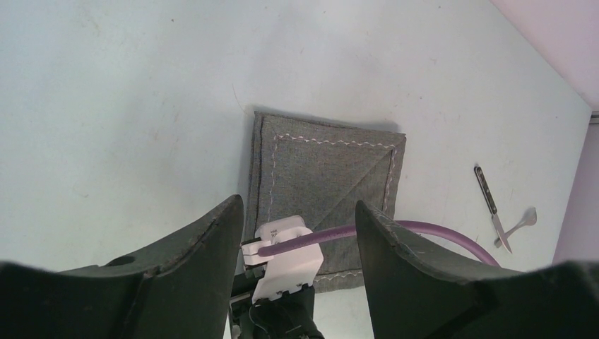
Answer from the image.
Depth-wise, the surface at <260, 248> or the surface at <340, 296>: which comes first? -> surface at <260, 248>
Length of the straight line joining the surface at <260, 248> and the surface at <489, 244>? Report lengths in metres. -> 0.583
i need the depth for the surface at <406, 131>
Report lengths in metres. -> 0.502
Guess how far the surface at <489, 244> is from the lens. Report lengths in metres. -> 0.627
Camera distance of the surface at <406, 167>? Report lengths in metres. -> 0.508
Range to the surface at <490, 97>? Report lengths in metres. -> 0.594
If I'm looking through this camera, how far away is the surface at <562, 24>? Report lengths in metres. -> 0.570
